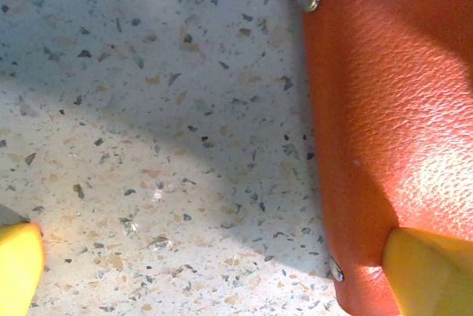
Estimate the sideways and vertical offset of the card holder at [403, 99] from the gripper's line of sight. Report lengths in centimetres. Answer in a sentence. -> The move is 4.0 cm to the right and 4.3 cm up.
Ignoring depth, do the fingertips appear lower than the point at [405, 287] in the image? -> No.
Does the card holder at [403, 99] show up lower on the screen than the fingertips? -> No.
